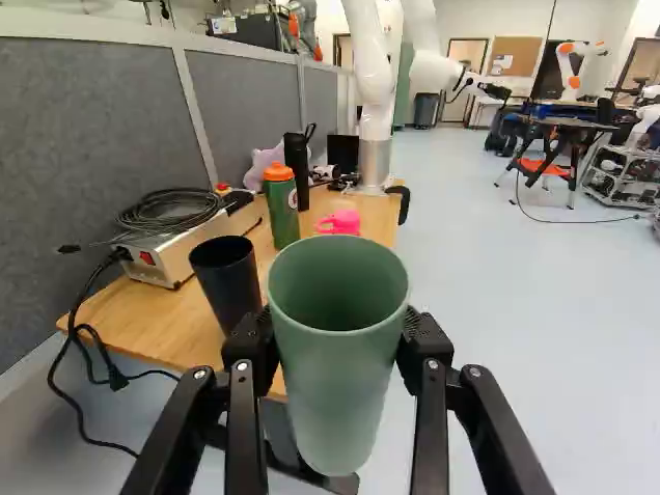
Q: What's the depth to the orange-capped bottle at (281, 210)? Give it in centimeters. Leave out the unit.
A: 60.5
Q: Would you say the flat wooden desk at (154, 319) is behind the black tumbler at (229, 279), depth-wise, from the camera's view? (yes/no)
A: Yes
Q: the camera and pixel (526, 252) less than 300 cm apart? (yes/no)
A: Yes
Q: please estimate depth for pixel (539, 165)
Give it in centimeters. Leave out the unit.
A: 274.3
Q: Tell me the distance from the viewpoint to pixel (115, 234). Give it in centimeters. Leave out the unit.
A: 60.1
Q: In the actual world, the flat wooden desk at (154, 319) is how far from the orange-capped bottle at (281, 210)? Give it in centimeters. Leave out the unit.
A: 33.9
